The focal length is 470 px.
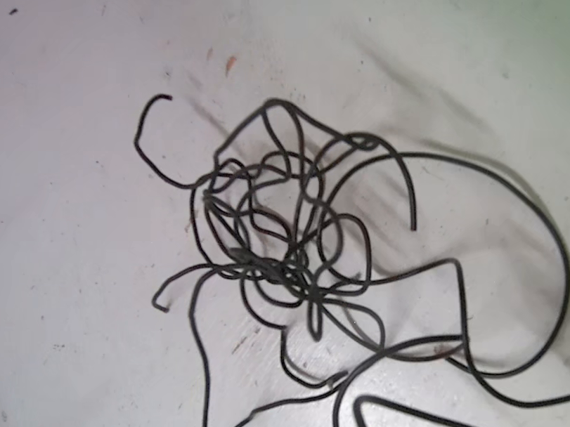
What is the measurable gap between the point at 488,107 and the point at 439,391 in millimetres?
93

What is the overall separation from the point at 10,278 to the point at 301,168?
19.0 cm

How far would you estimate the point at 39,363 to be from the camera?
0.907ft

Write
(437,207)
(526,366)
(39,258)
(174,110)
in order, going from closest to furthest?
(526,366)
(437,207)
(174,110)
(39,258)

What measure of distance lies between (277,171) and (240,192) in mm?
21

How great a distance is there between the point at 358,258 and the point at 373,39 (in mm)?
76

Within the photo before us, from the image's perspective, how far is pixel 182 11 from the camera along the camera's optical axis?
23.7 centimetres

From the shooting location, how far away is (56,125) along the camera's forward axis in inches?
11.06

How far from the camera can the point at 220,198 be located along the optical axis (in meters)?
0.22

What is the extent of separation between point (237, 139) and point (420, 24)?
0.284 ft

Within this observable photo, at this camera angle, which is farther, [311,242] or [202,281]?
[202,281]

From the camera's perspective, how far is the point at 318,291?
18.4 centimetres

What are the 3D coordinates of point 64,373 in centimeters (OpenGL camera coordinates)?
(-10.8, -7.9, -26.5)

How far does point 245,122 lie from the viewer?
21.1cm

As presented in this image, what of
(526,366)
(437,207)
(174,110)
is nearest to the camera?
(526,366)

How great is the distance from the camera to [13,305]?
0.29m

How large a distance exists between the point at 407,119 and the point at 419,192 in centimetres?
2.5

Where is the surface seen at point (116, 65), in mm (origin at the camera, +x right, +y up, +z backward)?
(-75, 63, -259)

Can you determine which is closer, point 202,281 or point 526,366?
point 526,366

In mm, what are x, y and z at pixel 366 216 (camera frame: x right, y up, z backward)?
(31, -2, -175)

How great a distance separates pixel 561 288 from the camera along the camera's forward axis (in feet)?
0.43

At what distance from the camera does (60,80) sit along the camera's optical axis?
11.08 inches

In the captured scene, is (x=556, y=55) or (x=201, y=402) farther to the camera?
(x=201, y=402)
